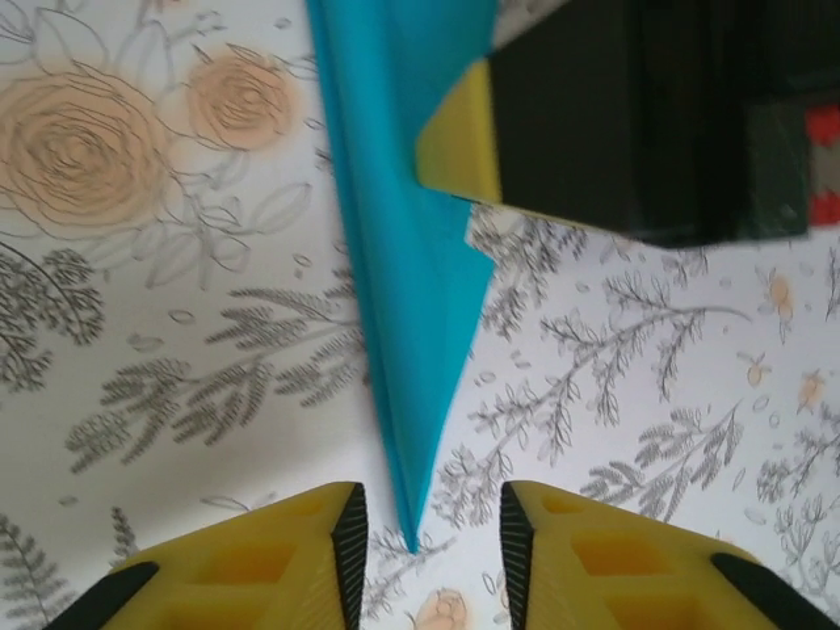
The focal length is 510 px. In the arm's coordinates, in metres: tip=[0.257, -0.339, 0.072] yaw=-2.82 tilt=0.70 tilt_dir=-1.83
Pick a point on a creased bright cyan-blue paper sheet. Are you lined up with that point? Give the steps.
Creased bright cyan-blue paper sheet: at (391, 55)
Going straight down, the gripper lands at: (349, 459)
Error right in the image ≈ 0.010 m
Error up in the image ≈ 0.119 m
Image right, in the arm's axes = (cos(yaw), sin(yaw)) = (cos(-2.82), sin(-2.82)) = (-0.949, -0.316)
Image up, in the arm's axes = (-sin(yaw), cos(yaw)) = (0.316, -0.949)
Move = error right · image right + error up · image up = 0.010 · (-0.949, -0.316) + 0.119 · (0.316, -0.949) = (0.028, -0.116) m
Target = tip + move = (0.257, -0.339) + (0.028, -0.116) = (0.285, -0.455) m
Distance to move = √(0.028² + (-0.116)²) = 0.119 m
Lined up (within 0.02 m)? 0.119 ≥ 0.02, so no
